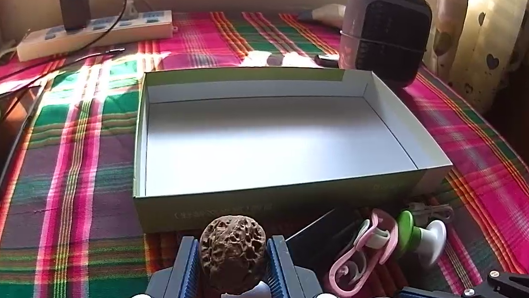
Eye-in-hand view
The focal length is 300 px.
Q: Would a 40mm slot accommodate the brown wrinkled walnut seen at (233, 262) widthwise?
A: yes
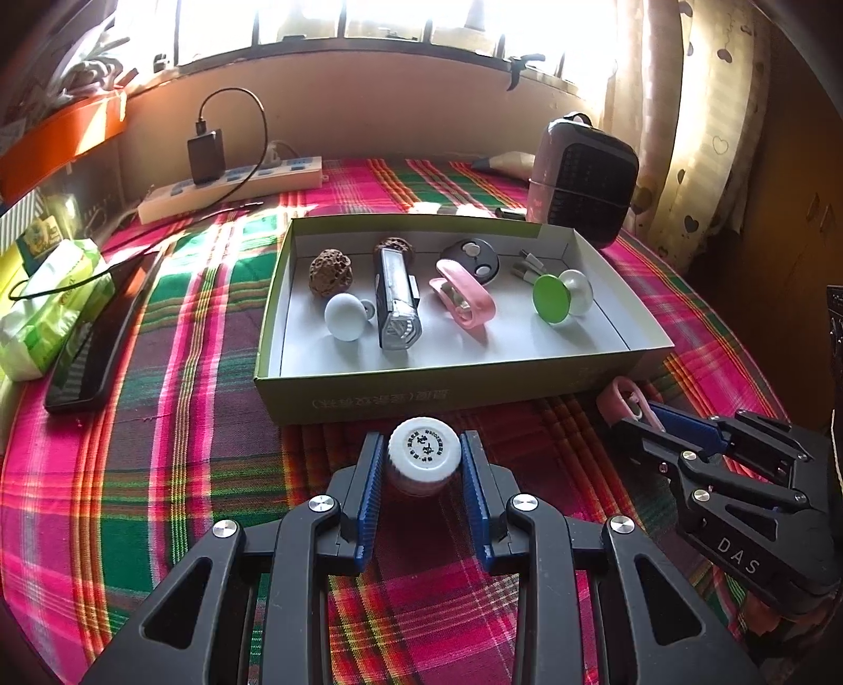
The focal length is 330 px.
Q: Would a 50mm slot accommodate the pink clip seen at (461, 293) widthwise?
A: yes
